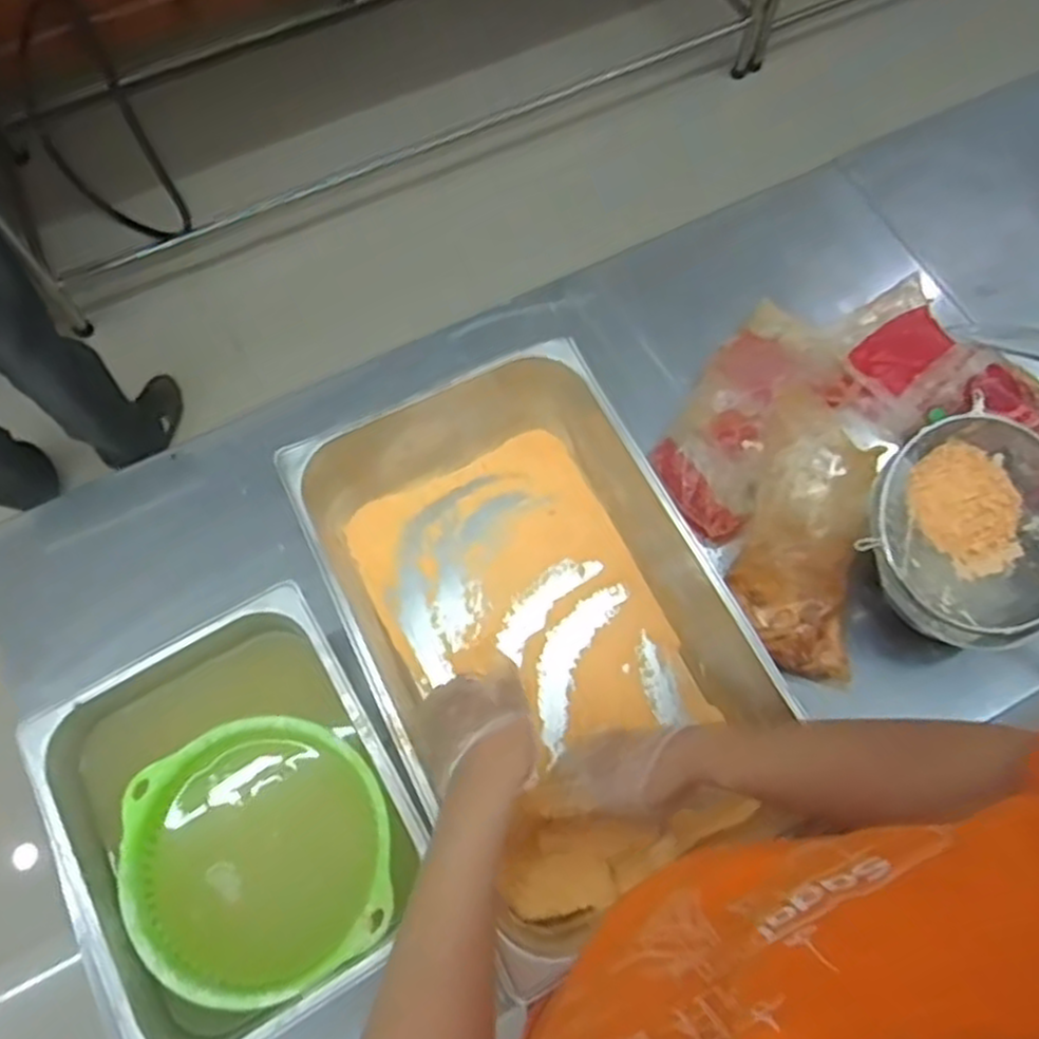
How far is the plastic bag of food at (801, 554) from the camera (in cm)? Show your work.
Opposite edges: (816, 394), (780, 669)
Real size ≈ 29.2 cm
Size in the image = √((816 − 780)² + (669 − 394)²) = 277 px
Focal length ≈ 810 px
Depth = focal length × real size / size in the image = 810 × 29.2 / 277 = 85.4 cm
